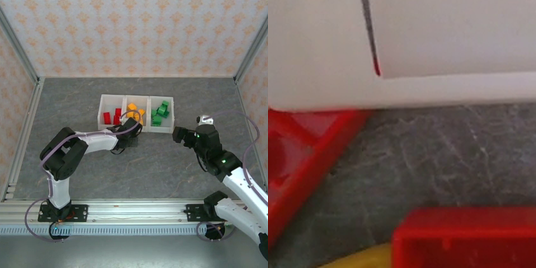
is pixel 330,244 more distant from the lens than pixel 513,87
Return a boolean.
true

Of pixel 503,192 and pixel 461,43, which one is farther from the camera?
pixel 503,192

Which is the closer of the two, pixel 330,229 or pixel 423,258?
pixel 423,258

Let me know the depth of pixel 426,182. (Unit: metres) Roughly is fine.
0.10

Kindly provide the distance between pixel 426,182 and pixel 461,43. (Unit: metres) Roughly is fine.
0.04

